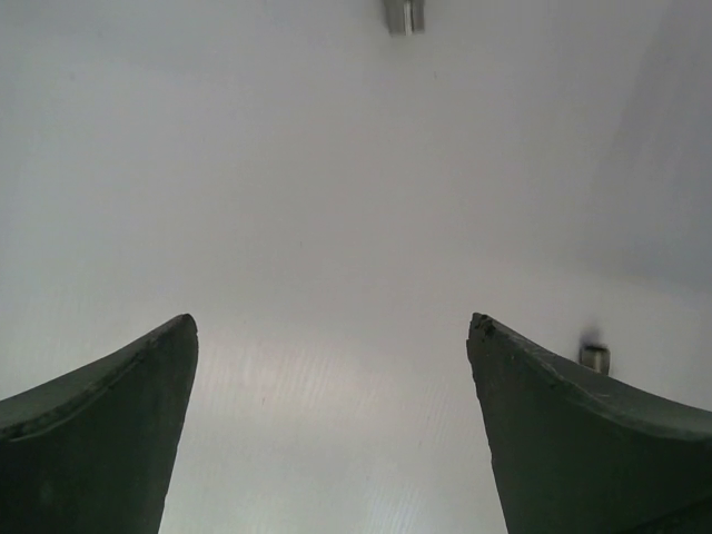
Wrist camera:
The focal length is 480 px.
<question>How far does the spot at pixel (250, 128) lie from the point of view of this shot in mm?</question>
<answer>About 250 mm.</answer>
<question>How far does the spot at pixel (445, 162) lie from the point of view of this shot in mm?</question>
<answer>About 295 mm.</answer>
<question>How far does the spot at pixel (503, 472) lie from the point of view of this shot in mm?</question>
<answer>About 119 mm.</answer>
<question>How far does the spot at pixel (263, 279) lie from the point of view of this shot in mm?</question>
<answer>About 277 mm.</answer>
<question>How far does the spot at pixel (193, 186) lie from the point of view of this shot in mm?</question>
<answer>About 249 mm.</answer>
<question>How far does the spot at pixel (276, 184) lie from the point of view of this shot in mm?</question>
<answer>About 263 mm.</answer>
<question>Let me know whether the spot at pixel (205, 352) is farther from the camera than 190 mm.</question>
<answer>Yes.</answer>
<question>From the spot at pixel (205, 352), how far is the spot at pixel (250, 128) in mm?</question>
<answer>About 130 mm.</answer>
